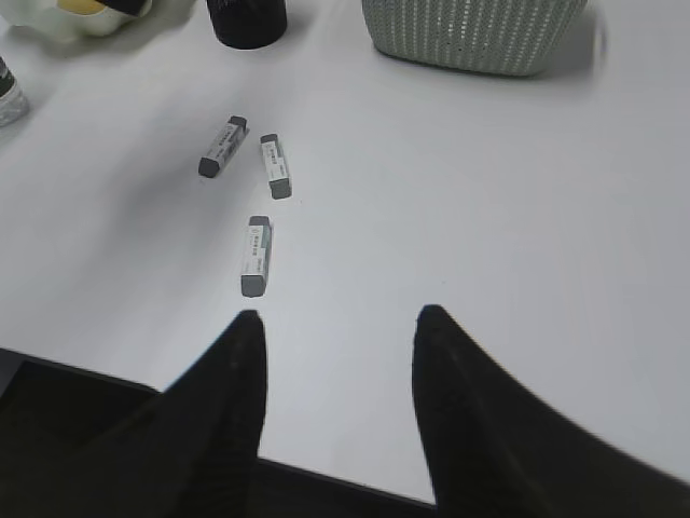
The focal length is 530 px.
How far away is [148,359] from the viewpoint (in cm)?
34.1

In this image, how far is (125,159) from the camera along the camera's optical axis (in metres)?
0.439

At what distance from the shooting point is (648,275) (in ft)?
1.179

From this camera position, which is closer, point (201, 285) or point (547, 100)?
point (201, 285)

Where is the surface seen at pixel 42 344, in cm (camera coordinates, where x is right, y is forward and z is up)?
(-20.0, 35.0, -6.9)

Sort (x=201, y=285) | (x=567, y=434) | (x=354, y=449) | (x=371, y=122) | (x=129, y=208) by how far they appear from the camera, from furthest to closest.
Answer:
(x=371, y=122)
(x=129, y=208)
(x=201, y=285)
(x=354, y=449)
(x=567, y=434)

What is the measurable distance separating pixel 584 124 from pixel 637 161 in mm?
51

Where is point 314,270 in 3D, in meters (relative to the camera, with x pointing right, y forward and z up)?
(-0.023, 0.372, -0.022)

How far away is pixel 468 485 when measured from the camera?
81 millimetres

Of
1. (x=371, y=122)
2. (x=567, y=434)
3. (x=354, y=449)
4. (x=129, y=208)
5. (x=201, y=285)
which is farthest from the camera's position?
(x=371, y=122)

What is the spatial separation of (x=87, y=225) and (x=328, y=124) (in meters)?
0.206

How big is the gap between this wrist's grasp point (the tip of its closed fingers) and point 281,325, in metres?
0.235

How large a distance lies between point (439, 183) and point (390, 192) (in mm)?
39

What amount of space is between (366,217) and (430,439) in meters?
0.296

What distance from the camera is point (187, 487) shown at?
0.203ft

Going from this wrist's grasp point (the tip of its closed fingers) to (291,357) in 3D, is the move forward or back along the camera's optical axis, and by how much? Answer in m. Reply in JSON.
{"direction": "forward", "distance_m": 0.216}

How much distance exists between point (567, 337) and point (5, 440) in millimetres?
1095

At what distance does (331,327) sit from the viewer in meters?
0.348

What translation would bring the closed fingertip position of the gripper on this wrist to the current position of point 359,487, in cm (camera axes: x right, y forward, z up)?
(0.8, 17.4, -11.2)

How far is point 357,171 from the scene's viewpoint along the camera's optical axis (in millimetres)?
422

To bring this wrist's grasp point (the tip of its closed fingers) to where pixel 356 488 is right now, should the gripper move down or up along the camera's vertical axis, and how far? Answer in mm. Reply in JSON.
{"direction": "down", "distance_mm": 113}

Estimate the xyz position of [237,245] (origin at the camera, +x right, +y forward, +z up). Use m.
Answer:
(-0.080, 0.387, -0.004)

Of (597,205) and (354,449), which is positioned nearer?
(354,449)

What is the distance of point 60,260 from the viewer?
1.265ft

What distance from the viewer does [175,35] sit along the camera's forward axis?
529 millimetres

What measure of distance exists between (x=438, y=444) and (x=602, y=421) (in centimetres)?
25.5

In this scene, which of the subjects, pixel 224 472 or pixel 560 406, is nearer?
pixel 224 472
